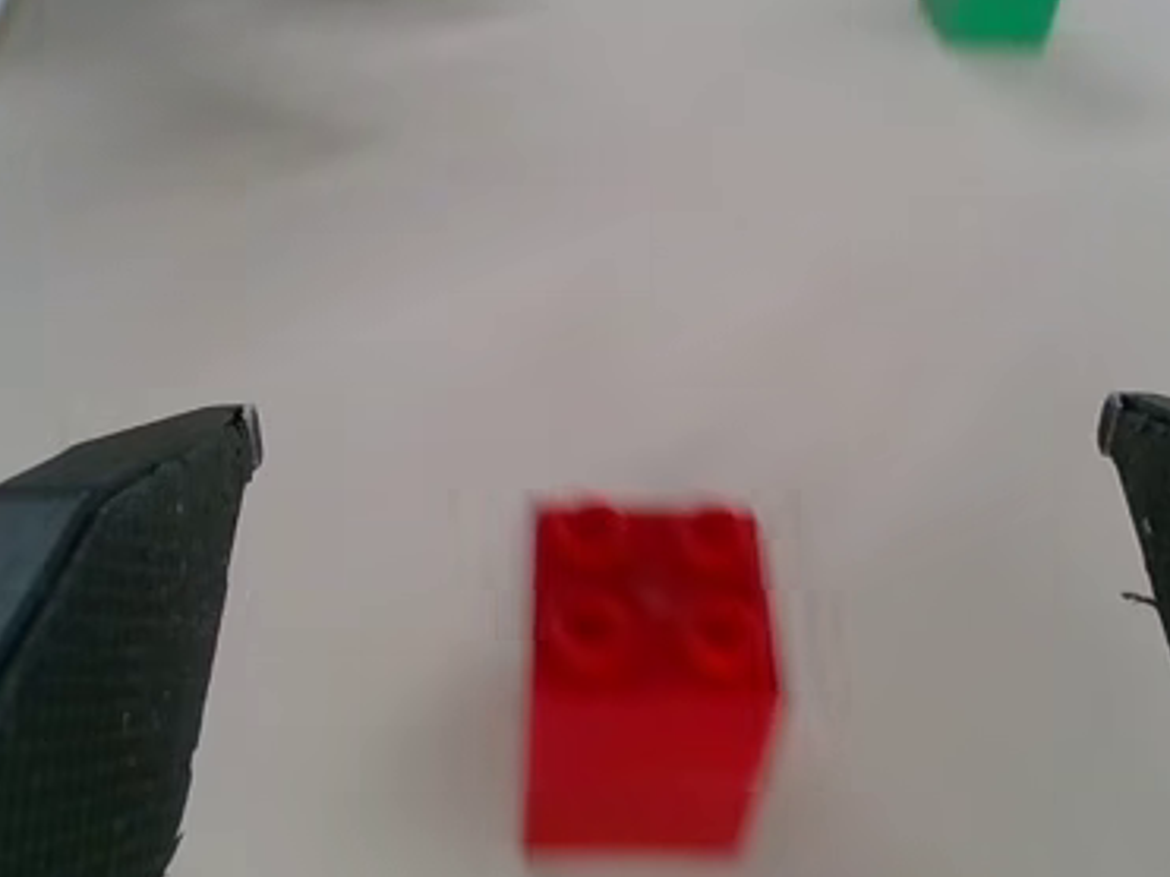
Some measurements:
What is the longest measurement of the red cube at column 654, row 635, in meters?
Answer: Approx. 0.05 meters.
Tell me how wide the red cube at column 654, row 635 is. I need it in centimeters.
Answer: Approx. 3 centimeters.
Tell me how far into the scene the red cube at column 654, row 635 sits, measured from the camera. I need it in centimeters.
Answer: Approx. 16 centimeters.
